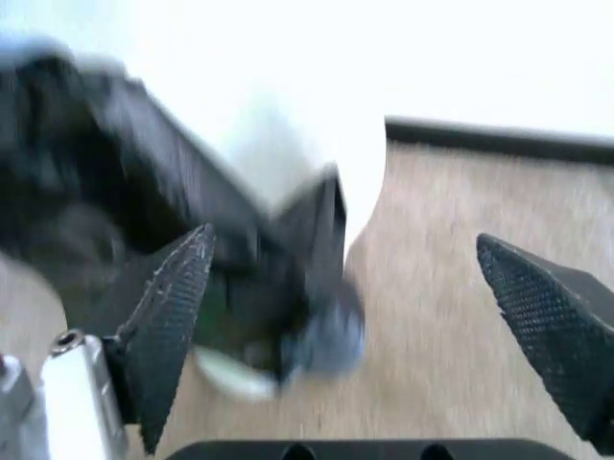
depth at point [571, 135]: 0.642 metres
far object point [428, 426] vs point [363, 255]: Point [363, 255]
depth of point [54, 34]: 0.578 metres
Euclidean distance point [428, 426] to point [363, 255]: 0.224 metres
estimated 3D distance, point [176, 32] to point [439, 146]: 0.557 metres
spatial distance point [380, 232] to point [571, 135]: 0.447 metres
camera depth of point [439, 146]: 0.677 metres
